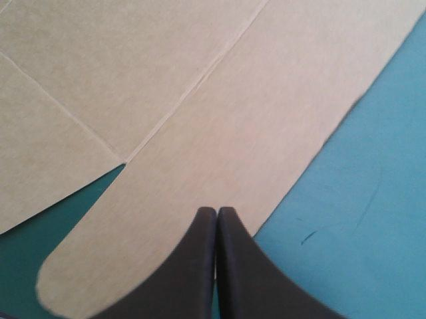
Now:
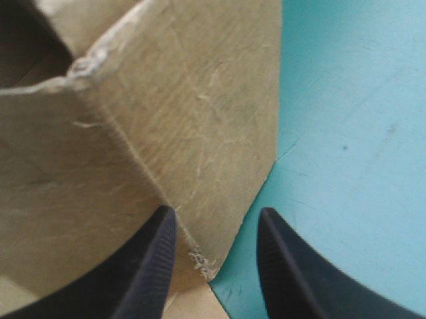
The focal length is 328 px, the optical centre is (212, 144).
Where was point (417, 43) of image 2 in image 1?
out of view
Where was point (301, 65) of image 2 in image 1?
out of view
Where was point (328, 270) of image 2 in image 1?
on the gripper
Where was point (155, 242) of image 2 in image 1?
on the gripper
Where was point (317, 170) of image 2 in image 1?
out of view
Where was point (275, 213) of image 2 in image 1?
on the gripper
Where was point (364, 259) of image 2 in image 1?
out of view
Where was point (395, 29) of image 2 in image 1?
out of view
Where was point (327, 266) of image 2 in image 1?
on the gripper
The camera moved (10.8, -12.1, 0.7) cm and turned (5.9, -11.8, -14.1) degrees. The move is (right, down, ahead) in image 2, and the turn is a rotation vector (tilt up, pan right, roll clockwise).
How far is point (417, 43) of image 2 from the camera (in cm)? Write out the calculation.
Match in image 1: out of view, so can't triangulate
Depth by eye ~ 27.3 cm
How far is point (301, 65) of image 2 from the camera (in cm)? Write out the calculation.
Match in image 1: out of view, so can't triangulate
Depth by eye ~ 28.8 cm
